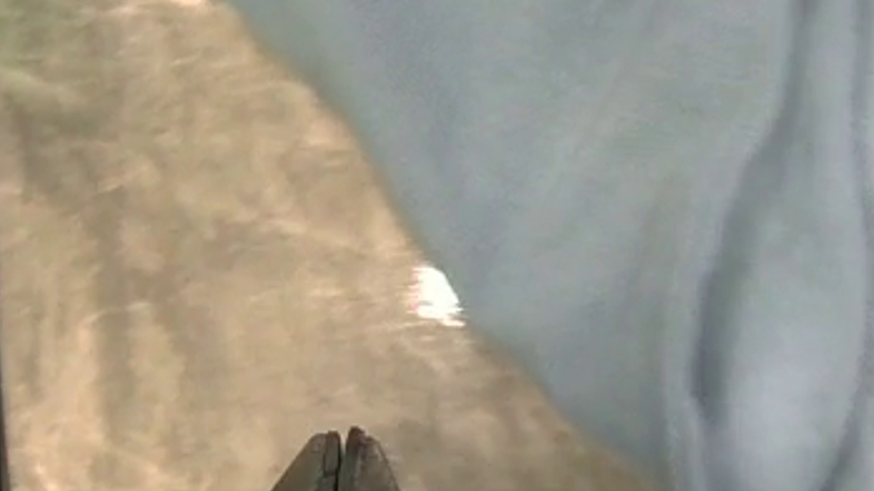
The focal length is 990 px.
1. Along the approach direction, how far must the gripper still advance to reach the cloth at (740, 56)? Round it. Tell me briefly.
The axial distance from the jaws to the cloth at (740, 56) is 0.04m.
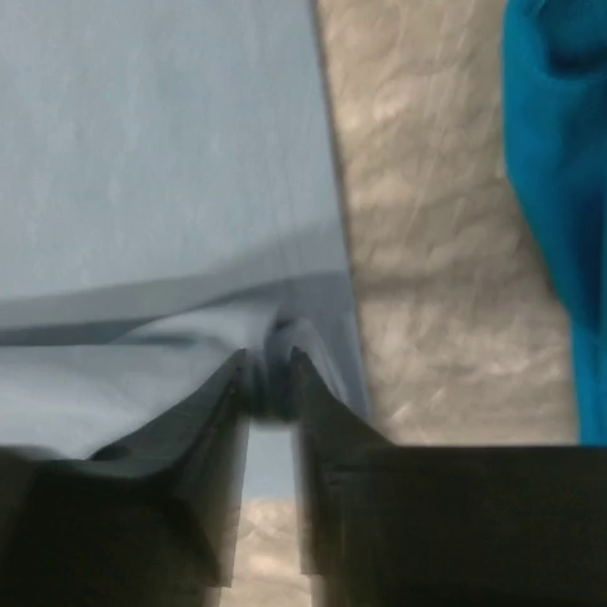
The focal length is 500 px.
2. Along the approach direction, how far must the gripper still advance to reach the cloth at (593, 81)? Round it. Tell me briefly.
The axial distance from the jaws to the cloth at (593, 81) is 0.04m.
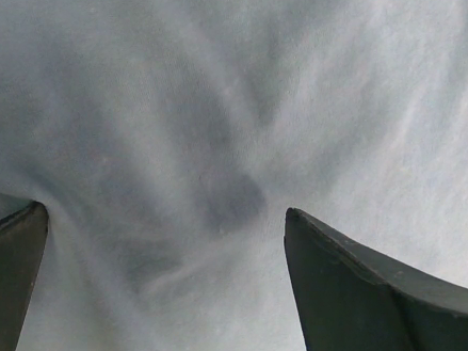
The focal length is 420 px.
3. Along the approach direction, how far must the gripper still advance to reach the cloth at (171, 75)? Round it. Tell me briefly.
The axial distance from the jaws to the cloth at (171, 75) is 0.04m.
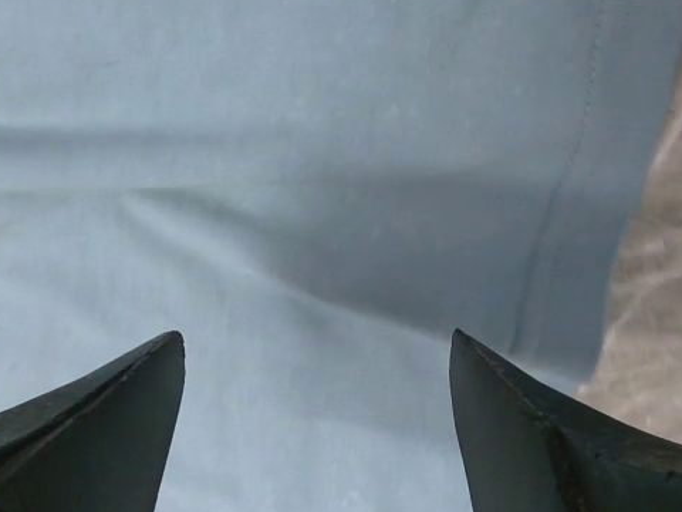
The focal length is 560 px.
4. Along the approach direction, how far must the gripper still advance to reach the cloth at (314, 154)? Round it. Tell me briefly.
The axial distance from the jaws to the cloth at (314, 154) is 0.05m.
